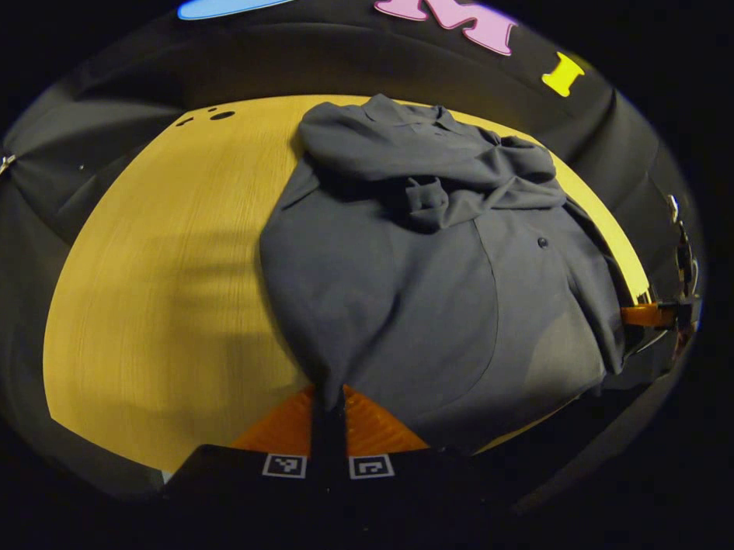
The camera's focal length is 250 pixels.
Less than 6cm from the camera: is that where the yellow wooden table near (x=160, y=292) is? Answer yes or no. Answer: No
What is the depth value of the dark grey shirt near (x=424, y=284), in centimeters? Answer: About 18.7cm
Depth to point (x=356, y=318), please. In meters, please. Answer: About 0.167m
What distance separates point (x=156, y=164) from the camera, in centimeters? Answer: About 25.1cm
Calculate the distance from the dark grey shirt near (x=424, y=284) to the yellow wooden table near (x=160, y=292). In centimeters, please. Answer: About 21.5cm
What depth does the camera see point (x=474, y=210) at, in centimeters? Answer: About 23.1cm
